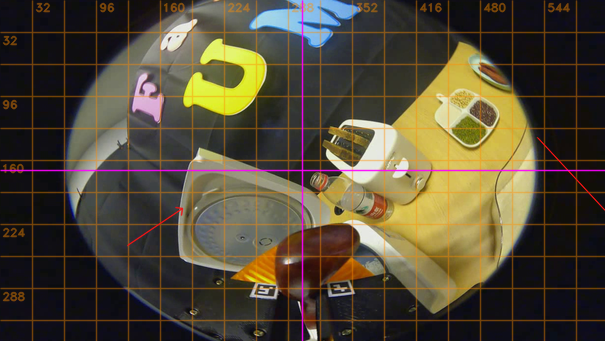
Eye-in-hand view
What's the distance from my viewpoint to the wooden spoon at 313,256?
Roughly 5.5 centimeters.

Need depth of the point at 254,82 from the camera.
Roughly 41.8 centimeters.

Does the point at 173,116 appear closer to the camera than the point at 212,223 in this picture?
No.

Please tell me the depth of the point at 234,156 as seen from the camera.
Roughly 58.5 centimeters.

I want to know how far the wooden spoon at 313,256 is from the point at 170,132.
Roughly 79.7 centimeters.

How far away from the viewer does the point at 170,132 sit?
Roughly 51.4 centimeters.

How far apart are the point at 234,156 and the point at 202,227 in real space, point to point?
Roughly 45.9 centimeters.

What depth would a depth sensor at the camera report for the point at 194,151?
Roughly 56.8 centimeters.

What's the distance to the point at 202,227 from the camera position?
Roughly 17.3 centimeters.

